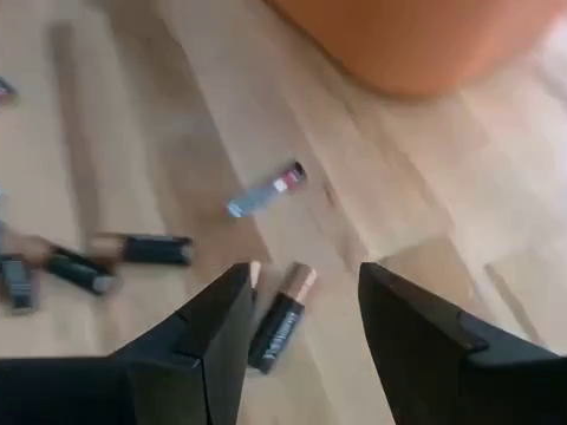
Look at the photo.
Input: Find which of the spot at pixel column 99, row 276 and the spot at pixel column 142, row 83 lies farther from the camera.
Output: The spot at pixel column 142, row 83.
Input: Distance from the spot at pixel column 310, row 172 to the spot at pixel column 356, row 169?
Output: Roughly 2.4 centimetres.
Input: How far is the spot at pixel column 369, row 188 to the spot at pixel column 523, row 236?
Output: Roughly 7.3 centimetres.
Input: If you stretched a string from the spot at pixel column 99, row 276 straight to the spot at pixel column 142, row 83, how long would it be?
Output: Roughly 12.6 centimetres.
